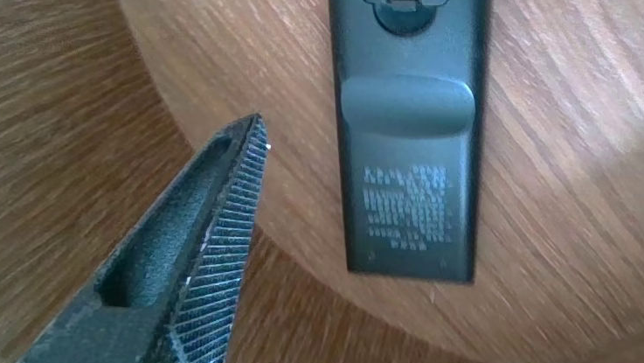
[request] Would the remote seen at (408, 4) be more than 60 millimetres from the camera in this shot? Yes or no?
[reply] yes
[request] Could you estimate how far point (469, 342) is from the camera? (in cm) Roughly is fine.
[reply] Depth: 24 centimetres.
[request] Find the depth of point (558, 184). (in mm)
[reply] About 197 millimetres from the camera.
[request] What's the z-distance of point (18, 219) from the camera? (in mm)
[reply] Roughly 163 millimetres.
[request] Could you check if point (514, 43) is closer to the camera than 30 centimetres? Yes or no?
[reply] yes
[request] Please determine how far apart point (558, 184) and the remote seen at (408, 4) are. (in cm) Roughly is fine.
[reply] That's roughly 9 centimetres.
